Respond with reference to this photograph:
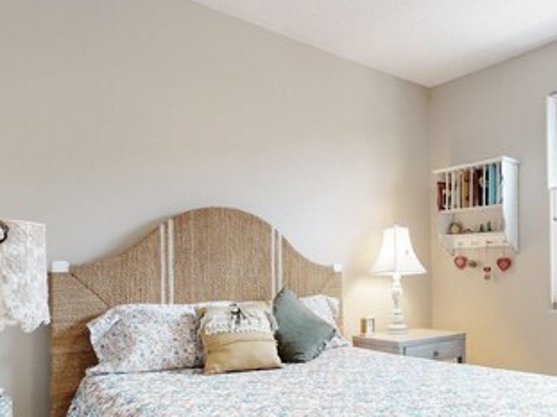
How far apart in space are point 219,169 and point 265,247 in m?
0.53

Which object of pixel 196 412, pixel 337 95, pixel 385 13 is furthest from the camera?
pixel 337 95

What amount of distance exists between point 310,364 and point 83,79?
70.0 inches

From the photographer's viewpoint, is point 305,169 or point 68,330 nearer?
point 68,330

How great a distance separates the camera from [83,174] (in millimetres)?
2732

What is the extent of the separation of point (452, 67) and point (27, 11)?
2717 millimetres

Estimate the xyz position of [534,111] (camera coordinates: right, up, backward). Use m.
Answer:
(1.74, 0.65, -3.51)

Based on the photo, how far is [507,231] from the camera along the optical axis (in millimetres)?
3467

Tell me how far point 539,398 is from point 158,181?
213 cm

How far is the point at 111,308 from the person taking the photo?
8.45ft

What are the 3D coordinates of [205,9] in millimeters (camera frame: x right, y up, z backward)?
(-396, 1110, -3238)

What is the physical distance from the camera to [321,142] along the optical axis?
365 cm

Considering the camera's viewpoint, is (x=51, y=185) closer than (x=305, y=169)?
Yes

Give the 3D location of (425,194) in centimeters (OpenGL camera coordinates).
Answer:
(120, 11, -422)

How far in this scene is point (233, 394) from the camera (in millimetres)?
1920

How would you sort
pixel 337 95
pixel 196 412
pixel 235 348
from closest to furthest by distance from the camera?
pixel 196 412, pixel 235 348, pixel 337 95

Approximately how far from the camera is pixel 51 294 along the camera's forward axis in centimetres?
252

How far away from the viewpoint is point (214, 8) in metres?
3.26

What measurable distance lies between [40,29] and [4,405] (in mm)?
1707

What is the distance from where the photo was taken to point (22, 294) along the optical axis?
6.54 ft

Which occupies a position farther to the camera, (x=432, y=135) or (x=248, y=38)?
(x=432, y=135)

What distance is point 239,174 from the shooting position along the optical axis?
127 inches

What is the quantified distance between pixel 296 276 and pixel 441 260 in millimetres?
1425
